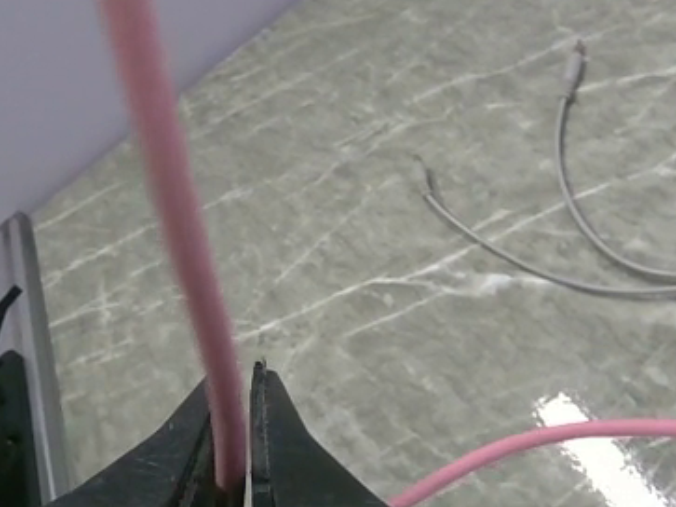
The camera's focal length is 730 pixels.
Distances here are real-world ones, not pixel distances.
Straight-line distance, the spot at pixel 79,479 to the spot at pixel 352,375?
Approximately 18.5 cm.
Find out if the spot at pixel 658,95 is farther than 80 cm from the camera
No.
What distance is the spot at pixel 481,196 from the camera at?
About 41.4 cm from the camera.
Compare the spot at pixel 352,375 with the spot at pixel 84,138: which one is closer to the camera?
That's the spot at pixel 352,375.
